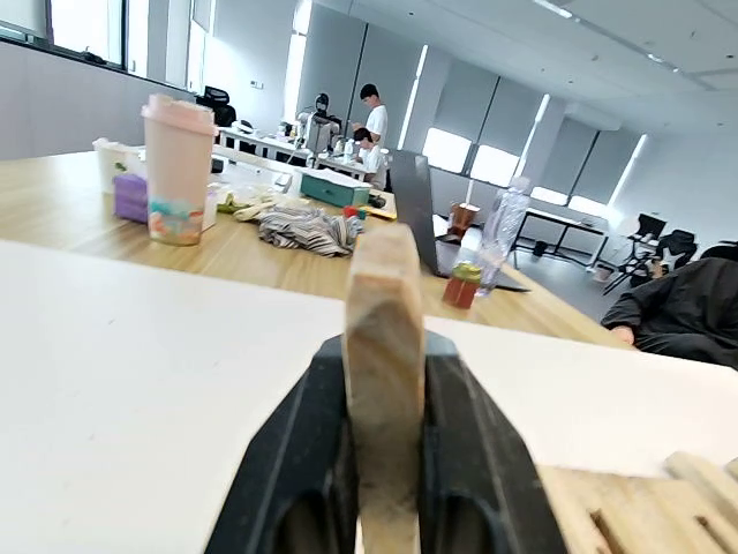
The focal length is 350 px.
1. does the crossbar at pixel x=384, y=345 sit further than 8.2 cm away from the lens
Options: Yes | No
No
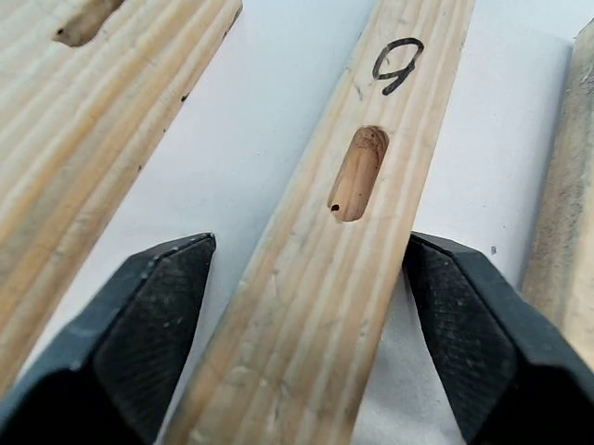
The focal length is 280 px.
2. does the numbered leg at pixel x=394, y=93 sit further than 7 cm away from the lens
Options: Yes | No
Yes
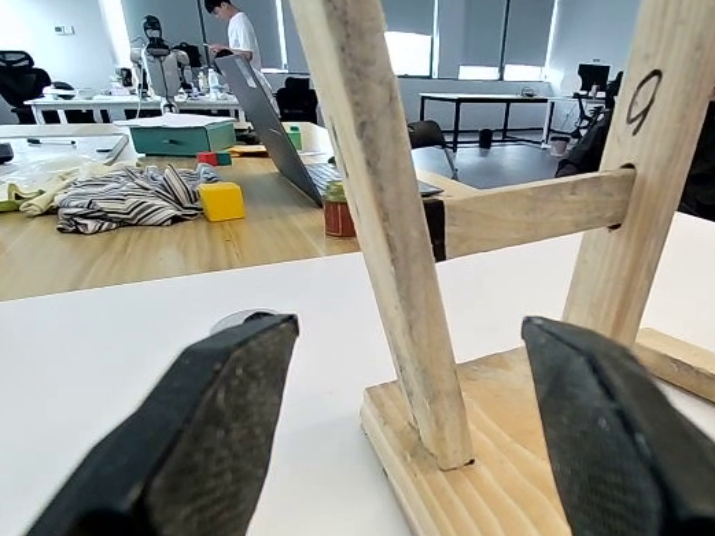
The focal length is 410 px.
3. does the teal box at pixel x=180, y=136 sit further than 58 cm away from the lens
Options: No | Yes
Yes
